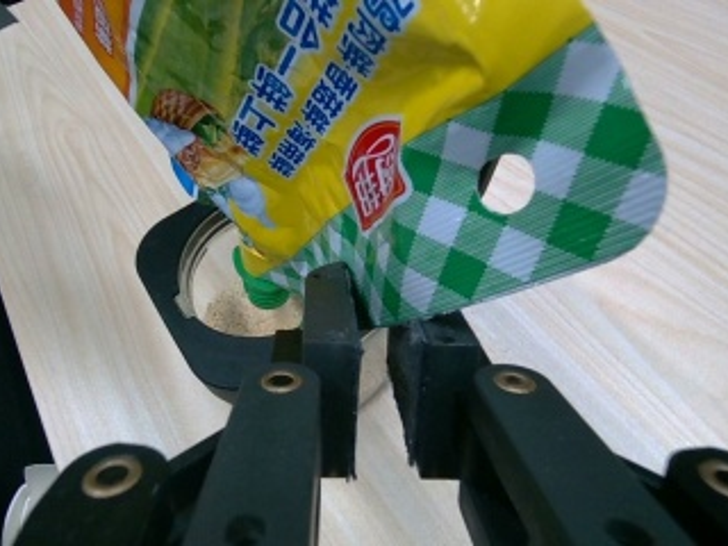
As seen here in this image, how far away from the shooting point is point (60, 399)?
8.69 inches

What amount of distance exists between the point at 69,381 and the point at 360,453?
0.143m

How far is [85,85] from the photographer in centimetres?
34.8

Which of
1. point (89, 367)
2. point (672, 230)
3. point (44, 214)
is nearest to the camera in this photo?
point (89, 367)

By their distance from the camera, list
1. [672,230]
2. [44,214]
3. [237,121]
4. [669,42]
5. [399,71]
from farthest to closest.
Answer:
1. [669,42]
2. [44,214]
3. [672,230]
4. [237,121]
5. [399,71]

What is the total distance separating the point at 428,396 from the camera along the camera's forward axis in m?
0.080

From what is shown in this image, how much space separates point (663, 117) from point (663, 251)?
0.330 ft

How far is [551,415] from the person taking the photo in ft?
0.217

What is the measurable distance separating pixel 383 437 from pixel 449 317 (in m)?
0.137

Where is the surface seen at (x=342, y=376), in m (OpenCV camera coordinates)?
(-0.004, 0.016, 0.078)

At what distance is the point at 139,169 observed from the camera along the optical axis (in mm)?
299

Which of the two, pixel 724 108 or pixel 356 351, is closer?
pixel 356 351

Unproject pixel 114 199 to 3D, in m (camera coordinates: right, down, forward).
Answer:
(-0.150, -0.045, 0.287)

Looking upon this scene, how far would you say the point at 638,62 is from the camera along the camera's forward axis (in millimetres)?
334

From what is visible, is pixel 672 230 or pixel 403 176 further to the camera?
pixel 672 230

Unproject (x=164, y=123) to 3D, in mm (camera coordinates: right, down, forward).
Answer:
(-58, -44, 141)

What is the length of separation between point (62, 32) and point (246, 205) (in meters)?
0.375

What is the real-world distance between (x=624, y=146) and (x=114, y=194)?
0.296 meters

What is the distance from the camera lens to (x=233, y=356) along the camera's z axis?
139 millimetres

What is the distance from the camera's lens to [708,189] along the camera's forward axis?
0.276 meters

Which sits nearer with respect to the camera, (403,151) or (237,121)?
(403,151)

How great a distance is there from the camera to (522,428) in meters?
0.063

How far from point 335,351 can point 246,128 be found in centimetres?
7.1
